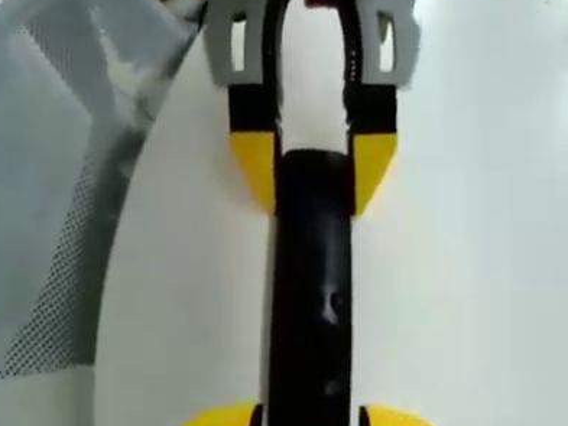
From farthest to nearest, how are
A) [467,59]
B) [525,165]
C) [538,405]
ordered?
[467,59] > [525,165] > [538,405]

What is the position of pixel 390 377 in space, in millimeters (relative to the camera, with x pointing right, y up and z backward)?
(52, -80, -127)

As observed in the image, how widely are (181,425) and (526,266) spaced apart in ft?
0.724

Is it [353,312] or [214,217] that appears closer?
[353,312]

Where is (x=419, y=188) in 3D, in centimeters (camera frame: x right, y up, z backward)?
(8.0, 1.6, -17.0)

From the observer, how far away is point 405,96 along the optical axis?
8.07 inches

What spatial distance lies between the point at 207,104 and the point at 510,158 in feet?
0.740

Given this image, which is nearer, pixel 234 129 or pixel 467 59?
pixel 234 129

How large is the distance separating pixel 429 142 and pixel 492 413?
174mm

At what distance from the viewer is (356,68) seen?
11.9cm

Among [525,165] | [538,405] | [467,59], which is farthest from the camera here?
[467,59]

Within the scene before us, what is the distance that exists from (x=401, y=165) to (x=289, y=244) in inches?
3.51

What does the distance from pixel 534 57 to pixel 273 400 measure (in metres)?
0.437

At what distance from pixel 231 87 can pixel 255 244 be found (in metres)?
0.081

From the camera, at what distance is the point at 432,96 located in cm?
20.5

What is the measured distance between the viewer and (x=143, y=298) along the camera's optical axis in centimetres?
15.3

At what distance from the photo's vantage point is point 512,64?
0.763ft

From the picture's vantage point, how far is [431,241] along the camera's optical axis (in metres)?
0.155

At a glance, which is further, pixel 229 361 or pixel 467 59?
pixel 467 59

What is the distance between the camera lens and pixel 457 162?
6.99 inches

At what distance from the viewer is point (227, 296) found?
150mm

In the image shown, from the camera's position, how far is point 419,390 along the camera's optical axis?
0.122 m

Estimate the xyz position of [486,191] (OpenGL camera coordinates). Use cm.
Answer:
(13.0, 1.8, -16.7)
